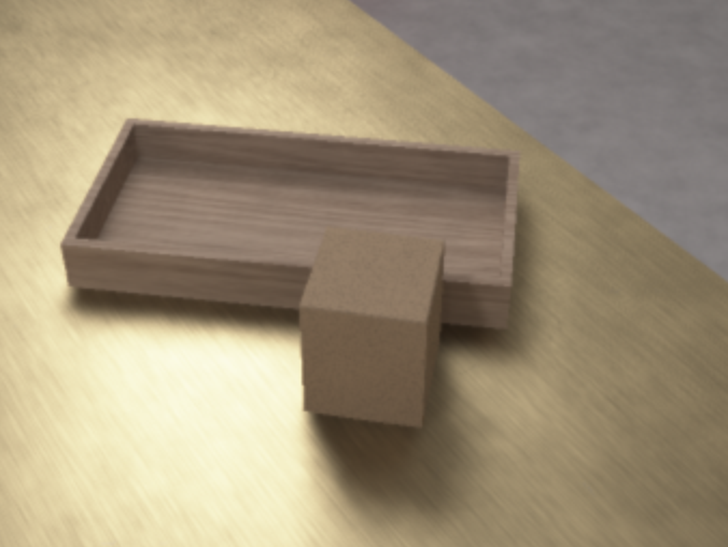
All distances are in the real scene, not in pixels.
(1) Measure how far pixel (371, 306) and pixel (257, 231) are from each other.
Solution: 0.170 metres
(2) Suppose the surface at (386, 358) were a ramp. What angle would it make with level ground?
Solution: 90 degrees
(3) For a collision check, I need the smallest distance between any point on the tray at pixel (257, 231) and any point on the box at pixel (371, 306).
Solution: 0.014 metres
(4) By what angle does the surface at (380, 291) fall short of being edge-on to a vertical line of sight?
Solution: 90 degrees
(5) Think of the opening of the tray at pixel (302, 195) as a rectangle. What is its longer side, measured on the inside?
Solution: 0.240 metres
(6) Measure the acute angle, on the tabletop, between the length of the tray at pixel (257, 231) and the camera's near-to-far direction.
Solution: 82 degrees
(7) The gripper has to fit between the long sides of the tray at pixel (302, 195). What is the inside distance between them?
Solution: 0.116 metres
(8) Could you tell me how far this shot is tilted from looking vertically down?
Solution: 49 degrees
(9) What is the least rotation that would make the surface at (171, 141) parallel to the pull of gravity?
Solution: 0 degrees
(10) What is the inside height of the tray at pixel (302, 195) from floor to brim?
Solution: 0.025 metres
